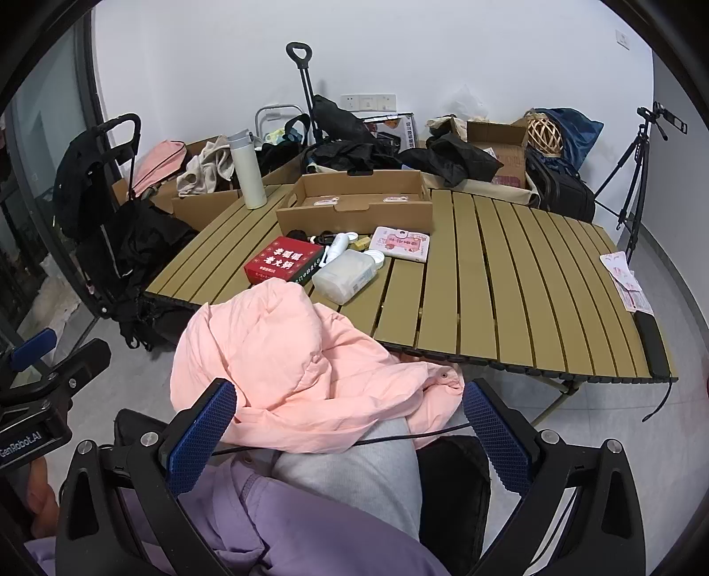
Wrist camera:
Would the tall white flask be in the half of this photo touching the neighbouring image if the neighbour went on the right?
no
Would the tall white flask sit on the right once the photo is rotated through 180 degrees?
yes
